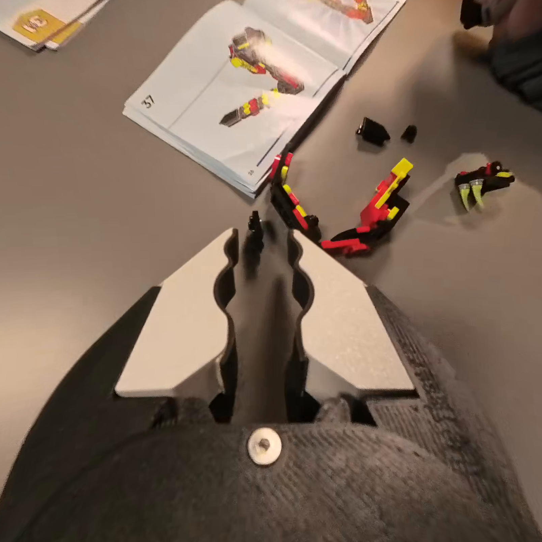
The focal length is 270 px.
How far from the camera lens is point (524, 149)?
227 mm

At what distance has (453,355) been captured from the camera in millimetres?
170

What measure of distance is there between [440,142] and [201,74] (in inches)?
7.37

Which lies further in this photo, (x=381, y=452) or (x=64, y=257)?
(x=64, y=257)

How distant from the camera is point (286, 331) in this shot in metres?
0.156

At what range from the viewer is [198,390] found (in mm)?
66

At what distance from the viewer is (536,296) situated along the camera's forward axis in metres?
0.191

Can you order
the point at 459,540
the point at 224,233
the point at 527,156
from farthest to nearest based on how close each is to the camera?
the point at 527,156
the point at 224,233
the point at 459,540

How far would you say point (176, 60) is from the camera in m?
0.179

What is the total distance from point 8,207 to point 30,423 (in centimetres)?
11.1

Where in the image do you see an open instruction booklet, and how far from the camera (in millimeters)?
(258,76), 183 millimeters

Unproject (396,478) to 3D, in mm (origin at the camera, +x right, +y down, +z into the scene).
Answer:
(21, 35, 48)

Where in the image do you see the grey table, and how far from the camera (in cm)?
(48, 217), 14.8 cm

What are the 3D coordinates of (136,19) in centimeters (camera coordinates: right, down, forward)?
(-10.0, -18.6, 19.3)

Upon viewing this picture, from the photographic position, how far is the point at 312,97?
18.5cm

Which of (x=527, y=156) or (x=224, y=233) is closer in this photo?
(x=224, y=233)

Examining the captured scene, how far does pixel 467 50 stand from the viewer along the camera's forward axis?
0.248 meters

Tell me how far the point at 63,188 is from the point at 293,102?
154 millimetres

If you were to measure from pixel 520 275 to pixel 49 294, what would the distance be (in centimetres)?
29.4
